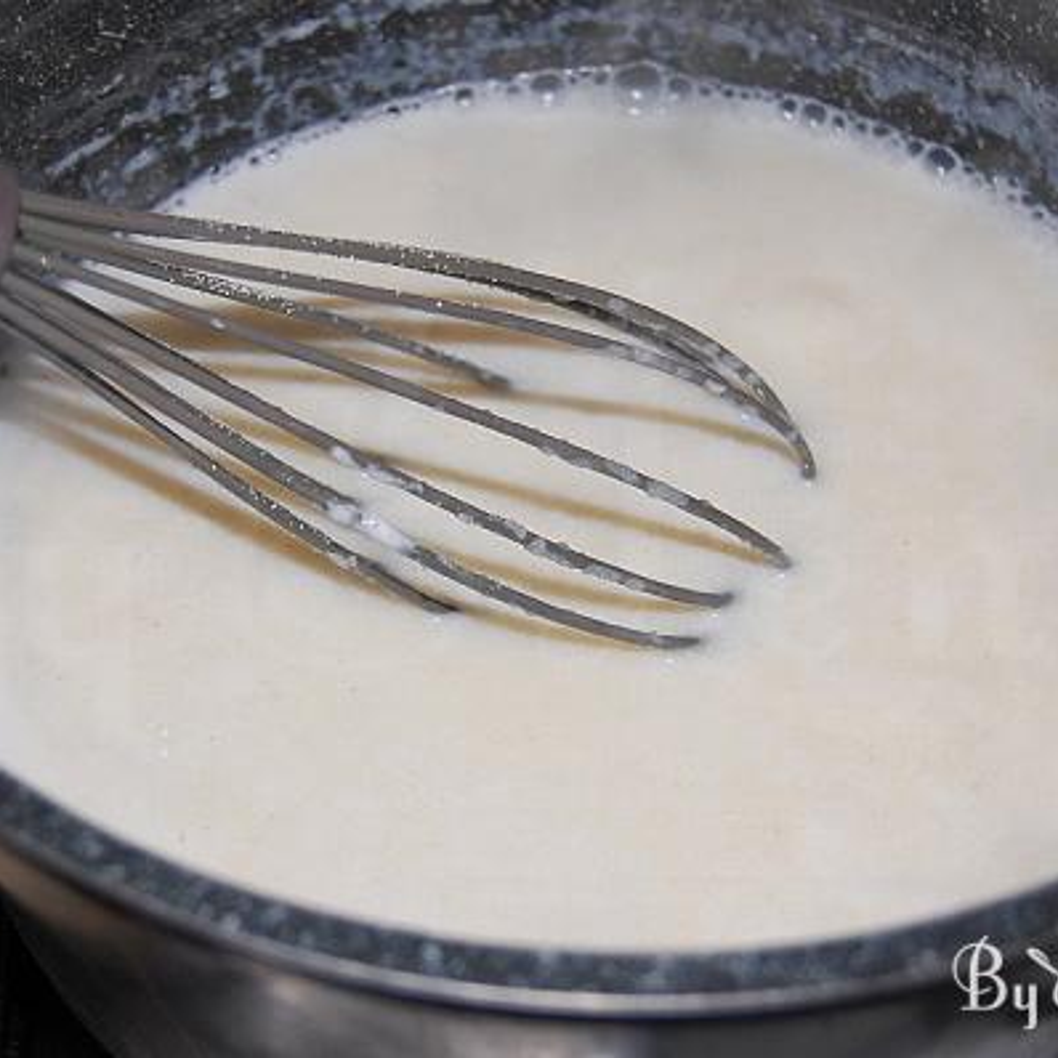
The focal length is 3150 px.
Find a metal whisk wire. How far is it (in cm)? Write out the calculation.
Location: (131, 392)
Edge pixels: (3, 280), (785, 559)
Size in the image = sqrt((785 - 3)^2 + (559 - 280)^2) = 830 px
Physical size: about 11.4 cm
Distance from the camera = focal length * physical size / size in the image = 3150 * 11.4 / 830 = 43.3 cm
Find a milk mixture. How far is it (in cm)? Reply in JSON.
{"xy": [610, 769], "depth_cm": 44.8}
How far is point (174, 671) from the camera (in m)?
0.468
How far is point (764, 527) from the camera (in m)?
0.480
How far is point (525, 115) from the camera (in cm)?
55.5
